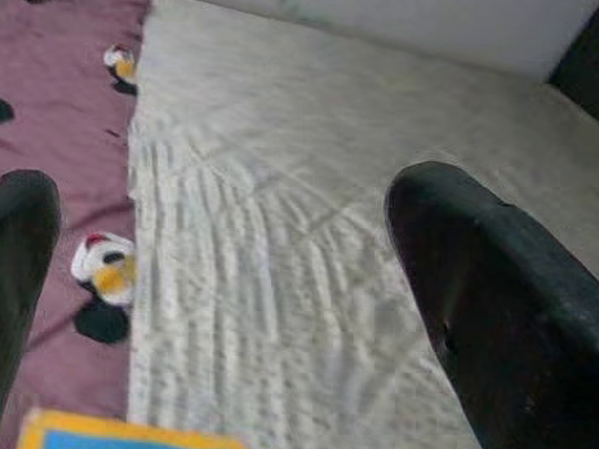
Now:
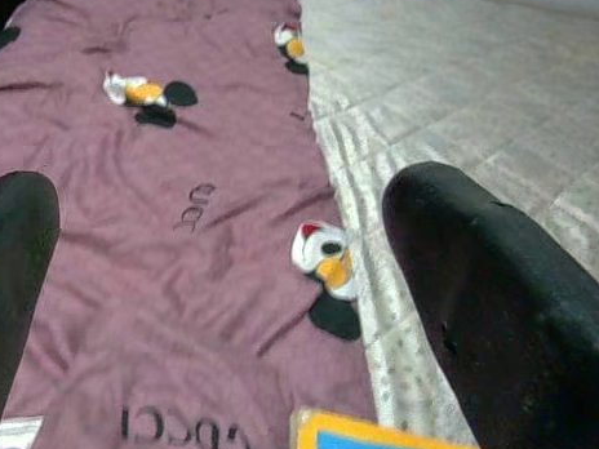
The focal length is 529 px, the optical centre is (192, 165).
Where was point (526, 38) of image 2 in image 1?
[352, 67]
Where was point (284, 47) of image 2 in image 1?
[113, 67]
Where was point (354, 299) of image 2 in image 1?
[128, 306]
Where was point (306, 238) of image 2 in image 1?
[89, 248]
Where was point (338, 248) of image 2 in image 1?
[121, 258]
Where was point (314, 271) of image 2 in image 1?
[89, 280]
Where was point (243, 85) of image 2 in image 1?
[63, 103]
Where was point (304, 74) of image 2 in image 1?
[131, 94]
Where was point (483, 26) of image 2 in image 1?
[316, 55]
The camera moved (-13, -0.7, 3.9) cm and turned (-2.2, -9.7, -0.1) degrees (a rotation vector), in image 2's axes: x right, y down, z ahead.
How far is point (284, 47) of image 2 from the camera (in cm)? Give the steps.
Same point in image 1: (113, 67)
Lens distortion: small
Without the rotation = (113, 67) rotated by (2.2, 9.7, 0.1) degrees = (203, 47)
Parallax in x = 203 - 284 = -81 px
Pixels from centre = 203 - 192 = 11 px
Depth = (focal length · move right - pixels from centre · move ahead) / parallax = (529 · (-13) - 11 · 3.9) / (-81) = (-6877 - 42.9) / (-81) = -6919.9 / (-81) = 85.4 cm
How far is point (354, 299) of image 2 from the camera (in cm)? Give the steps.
Same point in image 1: (128, 306)
Lens distortion: small
Without the rotation = (128, 306) rotated by (2.2, 9.7, 0.1) degrees = (218, 284)
Parallax in x = 218 - 354 = -136 px
Pixels from centre = 218 - 192 = 26 px
Depth = (focal length · move right - pixels from centre · move ahead) / parallax = (529 · (-13) - 26 · 3.9) / (-136) = (-6877 - 101.4) / (-136) = -6978.4 / (-136) = 51.3 cm
